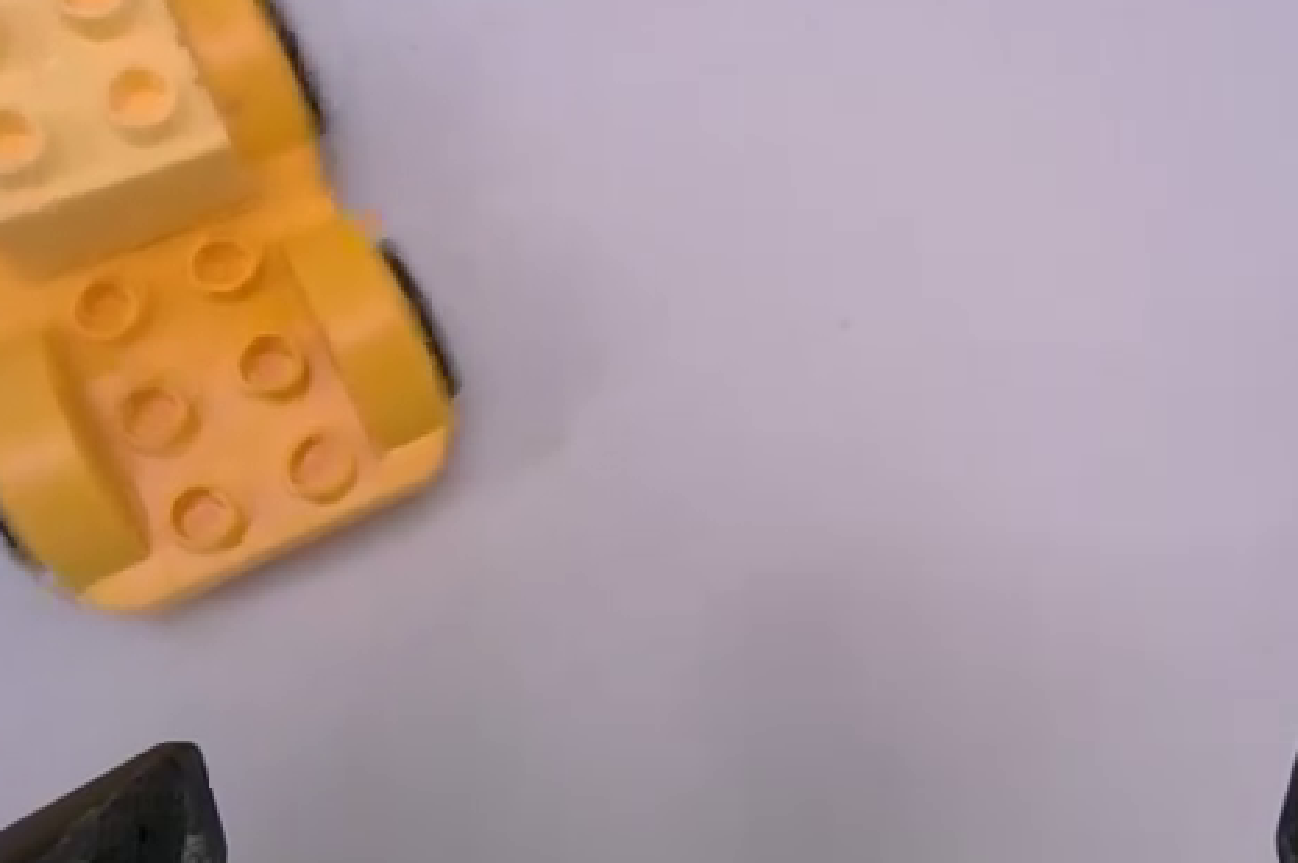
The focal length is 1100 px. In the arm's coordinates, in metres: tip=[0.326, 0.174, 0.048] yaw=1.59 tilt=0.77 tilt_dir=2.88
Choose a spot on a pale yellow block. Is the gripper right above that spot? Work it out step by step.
Pale yellow block: at (62, 79)
Spot straight below the gripper: (618, 763)
Error right in the picture ≈ -0.079 m
Error up in the picture ≈ 0.085 m
Picture right, in the arm's axes = (cos(yaw), sin(yaw)) = (cos(1.59), sin(1.59)) = (-0.019, 1.000)
Picture up, in the arm's axes = (-sin(yaw), cos(yaw)) = (-1.000, -0.019)
Move = error right · picture right + error up · picture up = -0.079 · (-0.019, 1.000) + 0.085 · (-1.000, -0.019) = (-0.083, -0.081) m
Goal = tip + move = (0.326, 0.174) + (-0.083, -0.081) = (0.243, 0.093) m
Length of the move = √((-0.083)² + (-0.081)²) = 0.116 m
Lined up (within 0.02 m)? 0.116 ≥ 0.02, so no
